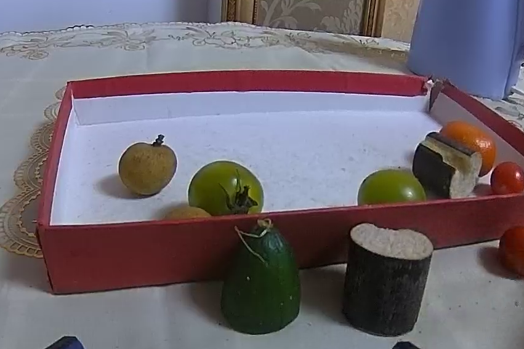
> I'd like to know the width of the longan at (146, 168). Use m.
0.03m
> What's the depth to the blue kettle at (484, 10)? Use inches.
17in
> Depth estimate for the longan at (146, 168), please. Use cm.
23cm
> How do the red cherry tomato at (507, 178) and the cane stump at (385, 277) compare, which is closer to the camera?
the cane stump
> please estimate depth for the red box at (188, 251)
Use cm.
17cm
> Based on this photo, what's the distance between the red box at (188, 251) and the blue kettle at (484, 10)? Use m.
0.48m
